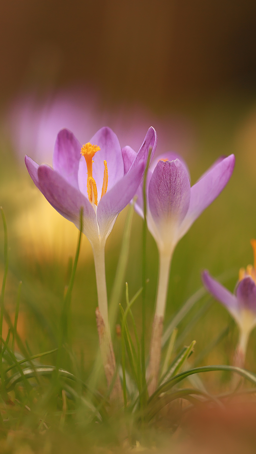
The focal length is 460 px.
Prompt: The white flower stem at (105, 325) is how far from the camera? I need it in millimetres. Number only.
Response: 179

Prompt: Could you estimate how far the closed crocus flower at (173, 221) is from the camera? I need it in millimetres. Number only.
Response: 192

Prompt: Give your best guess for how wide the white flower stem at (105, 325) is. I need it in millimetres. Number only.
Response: 4

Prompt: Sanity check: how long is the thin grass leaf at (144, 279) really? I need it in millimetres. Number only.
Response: 93

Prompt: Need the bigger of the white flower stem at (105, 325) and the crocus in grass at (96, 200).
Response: crocus in grass

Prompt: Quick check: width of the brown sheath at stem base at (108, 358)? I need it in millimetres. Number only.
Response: 4

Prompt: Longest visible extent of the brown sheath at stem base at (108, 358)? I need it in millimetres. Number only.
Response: 38

